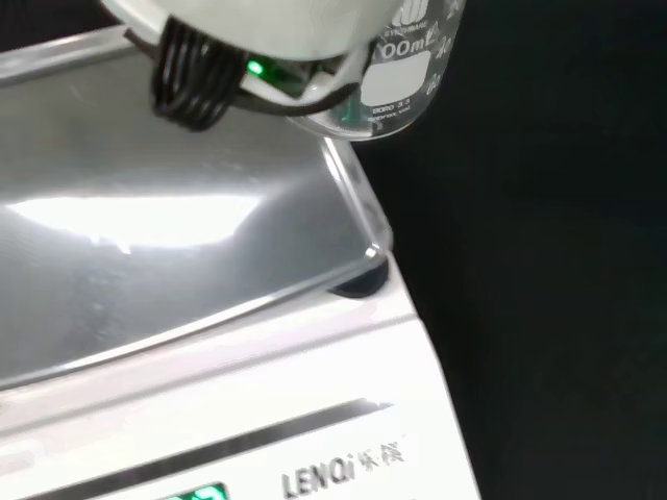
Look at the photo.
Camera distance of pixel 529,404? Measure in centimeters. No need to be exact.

That's 27 centimeters.

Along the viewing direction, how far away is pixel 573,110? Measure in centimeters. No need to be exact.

About 35 centimeters from the camera.

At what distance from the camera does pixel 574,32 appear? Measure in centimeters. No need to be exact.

Depth: 38 centimeters.

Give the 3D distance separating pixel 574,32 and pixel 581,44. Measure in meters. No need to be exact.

~0.01 meters

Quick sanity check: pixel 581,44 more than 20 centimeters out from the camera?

yes

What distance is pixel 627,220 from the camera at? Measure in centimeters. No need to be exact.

It's about 32 centimeters away.

